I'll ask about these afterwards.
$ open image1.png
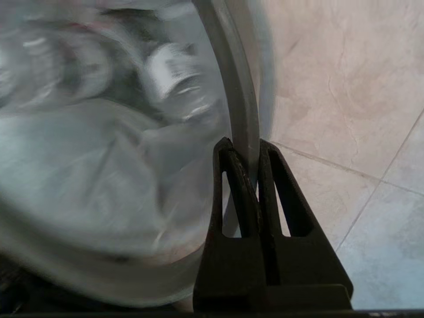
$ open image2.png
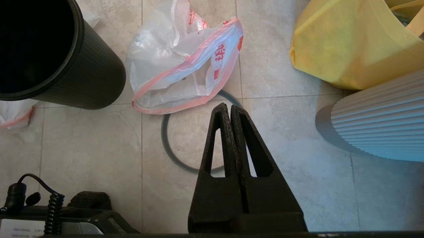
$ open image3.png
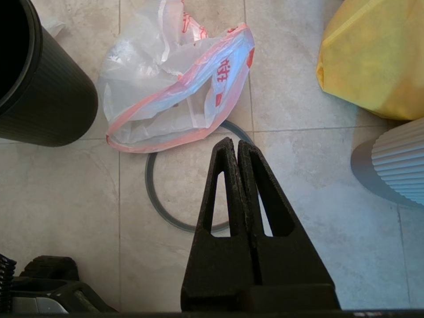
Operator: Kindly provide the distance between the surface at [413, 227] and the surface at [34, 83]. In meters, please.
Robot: 0.780 m
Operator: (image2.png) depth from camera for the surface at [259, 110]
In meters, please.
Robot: 0.638 m
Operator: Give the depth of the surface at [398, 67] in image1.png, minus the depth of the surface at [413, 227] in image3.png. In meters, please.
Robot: -0.204 m
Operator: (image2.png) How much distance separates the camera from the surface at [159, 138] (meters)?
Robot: 0.637 m
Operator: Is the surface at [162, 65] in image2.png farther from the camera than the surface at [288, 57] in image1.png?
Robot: yes
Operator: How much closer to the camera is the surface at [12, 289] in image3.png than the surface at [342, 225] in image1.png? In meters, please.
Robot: 0.134 m
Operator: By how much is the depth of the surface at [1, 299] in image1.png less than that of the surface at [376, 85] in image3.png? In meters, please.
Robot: 0.161 m
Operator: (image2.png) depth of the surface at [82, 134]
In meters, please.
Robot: 0.642 m
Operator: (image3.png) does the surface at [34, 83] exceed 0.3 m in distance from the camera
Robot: yes
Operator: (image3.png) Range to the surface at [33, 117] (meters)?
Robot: 0.466 m
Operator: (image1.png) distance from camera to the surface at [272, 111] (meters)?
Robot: 0.450 m
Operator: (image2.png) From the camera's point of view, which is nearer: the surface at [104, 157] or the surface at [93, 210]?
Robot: the surface at [93, 210]
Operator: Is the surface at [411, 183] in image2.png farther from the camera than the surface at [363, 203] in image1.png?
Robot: yes
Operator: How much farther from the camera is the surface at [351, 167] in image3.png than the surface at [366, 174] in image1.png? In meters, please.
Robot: 0.151 m
